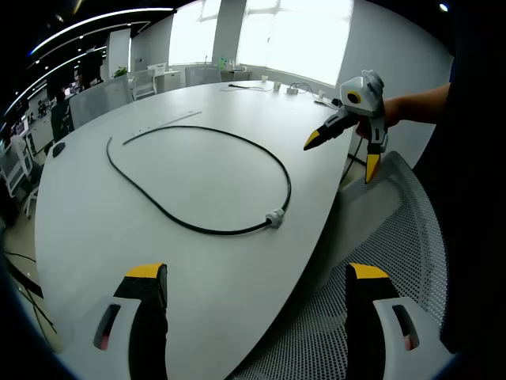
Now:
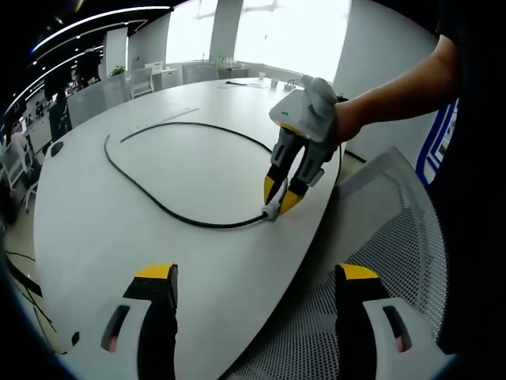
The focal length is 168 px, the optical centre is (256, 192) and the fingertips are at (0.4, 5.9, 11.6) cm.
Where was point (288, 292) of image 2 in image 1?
[291, 297]
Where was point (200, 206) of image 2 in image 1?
[201, 212]
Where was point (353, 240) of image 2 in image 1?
[355, 246]
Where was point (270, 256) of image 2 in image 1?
[273, 262]
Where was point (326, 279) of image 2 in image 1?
[327, 283]
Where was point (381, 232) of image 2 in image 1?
[383, 238]
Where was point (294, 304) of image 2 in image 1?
[296, 309]
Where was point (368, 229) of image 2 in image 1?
[370, 236]
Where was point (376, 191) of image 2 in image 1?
[379, 197]
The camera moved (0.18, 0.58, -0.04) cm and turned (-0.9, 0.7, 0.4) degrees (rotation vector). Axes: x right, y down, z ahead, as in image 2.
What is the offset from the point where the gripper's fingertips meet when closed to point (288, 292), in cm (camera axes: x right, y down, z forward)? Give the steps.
In image 1: (291, 297)
Lens distortion: too large to triangulate
Depth by eye: about 19.8 cm
Right of the camera: about 4.5 cm
Down from the camera: about 13.8 cm
Offset = (right, down, depth) - fingertips = (4.5, 13.8, 19.8) - (0.4, 5.9, 11.6) = (4.1, 7.9, 8.2) cm
Would closing now pinch that exact spot? no
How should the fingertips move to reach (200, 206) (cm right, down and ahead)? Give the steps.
In image 1: (201, 212)
Lens distortion: small
With the camera's turn undone = (201, 212) rotated by (0.9, -0.7, -0.4) degrees = (199, 210)
Parallax in y = 210 - 206 = 4 px, too small to triangulate
Depth by eye: about 26.9 cm
Right of the camera: about -9.4 cm
Down from the camera: about 2.4 cm
Offset = (right, down, depth) - fingertips = (-9.4, 2.4, 26.9) - (0.4, 5.9, 11.6) = (-9.8, -3.5, 15.3) cm
Would closing now pinch that exact spot? no
